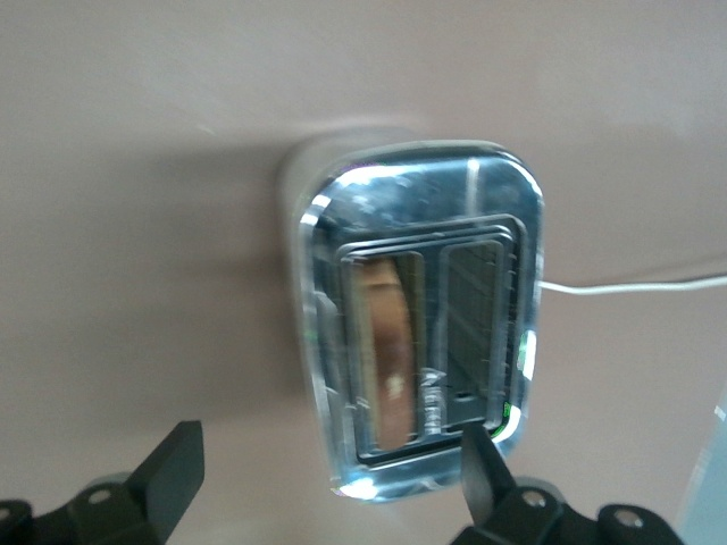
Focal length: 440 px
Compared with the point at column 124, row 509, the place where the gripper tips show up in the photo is higher.
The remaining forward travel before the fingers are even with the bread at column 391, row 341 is 3.8 in.
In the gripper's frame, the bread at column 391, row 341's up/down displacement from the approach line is 0.4 in up.
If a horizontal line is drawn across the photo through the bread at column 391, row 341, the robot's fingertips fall below it.
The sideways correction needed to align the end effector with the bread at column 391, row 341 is 1.0 in to the right.
